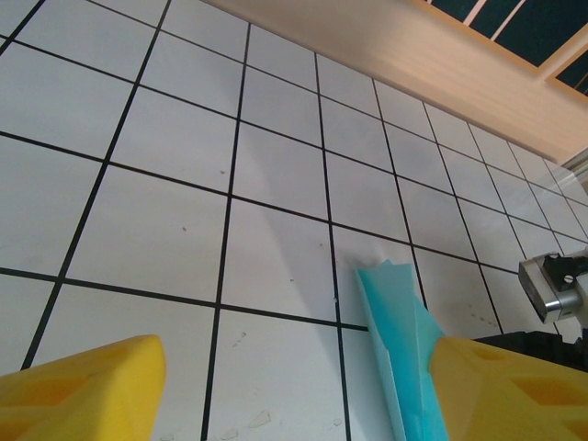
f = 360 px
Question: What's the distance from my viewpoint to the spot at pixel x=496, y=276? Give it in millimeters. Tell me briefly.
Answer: Roughly 423 mm.

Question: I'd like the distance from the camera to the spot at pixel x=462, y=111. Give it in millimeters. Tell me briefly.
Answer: Estimated at 645 mm.

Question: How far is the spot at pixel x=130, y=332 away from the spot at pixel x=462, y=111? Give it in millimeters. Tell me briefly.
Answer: It comes to 642 mm.

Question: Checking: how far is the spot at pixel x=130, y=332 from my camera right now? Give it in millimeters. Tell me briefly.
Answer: I'd say 223 mm.

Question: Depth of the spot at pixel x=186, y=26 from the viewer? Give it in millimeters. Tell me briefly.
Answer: 418 mm or so.

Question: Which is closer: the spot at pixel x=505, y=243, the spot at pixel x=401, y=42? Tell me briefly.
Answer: The spot at pixel x=505, y=243, by the look of it.

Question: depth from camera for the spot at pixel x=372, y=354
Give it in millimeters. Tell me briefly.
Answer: About 291 mm.

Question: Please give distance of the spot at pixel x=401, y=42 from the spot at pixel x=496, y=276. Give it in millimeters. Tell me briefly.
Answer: It's about 366 mm.

